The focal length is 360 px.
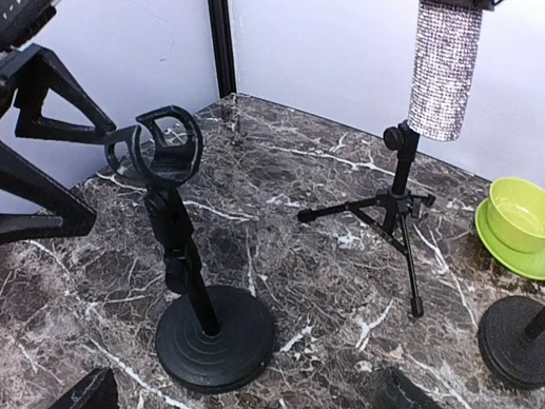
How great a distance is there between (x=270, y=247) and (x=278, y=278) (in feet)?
0.157

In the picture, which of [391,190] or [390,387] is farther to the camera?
[391,190]

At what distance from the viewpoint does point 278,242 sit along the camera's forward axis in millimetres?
423

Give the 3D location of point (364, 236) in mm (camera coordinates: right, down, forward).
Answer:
(111, 39, 428)

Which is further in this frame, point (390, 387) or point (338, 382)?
point (338, 382)

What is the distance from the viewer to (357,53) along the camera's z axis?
1.848 ft

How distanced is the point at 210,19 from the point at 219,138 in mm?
285

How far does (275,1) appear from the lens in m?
0.597

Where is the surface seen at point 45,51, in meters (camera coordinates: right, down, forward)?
(-0.146, -0.102, 0.189)

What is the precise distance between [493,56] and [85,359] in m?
0.635

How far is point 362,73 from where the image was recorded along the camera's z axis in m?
0.579

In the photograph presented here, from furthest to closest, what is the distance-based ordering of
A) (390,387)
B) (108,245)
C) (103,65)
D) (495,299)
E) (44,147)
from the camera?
1. (103,65)
2. (44,147)
3. (108,245)
4. (495,299)
5. (390,387)

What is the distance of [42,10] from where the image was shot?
0.124 meters

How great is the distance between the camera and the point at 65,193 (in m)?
0.149

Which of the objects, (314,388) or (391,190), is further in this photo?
(391,190)

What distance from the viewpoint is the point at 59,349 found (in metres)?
0.308

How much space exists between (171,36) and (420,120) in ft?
1.862

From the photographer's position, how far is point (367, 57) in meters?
0.556

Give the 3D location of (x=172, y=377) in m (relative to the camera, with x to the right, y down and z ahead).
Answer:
(-0.089, 0.159, 0.296)

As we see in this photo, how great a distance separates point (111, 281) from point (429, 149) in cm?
52.8

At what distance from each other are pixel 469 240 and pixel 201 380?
0.354 metres

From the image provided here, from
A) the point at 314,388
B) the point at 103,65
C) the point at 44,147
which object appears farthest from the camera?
the point at 103,65

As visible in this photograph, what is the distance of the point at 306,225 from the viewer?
44.5cm
